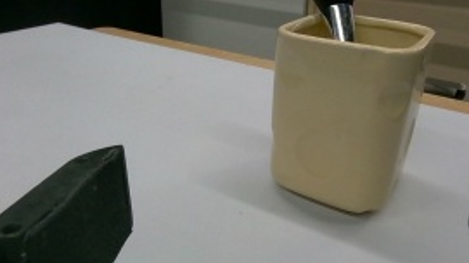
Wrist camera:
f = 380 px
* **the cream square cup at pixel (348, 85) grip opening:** 8.1cm.
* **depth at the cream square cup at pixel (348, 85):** 19.7cm.
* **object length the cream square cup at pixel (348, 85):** 13.0cm.
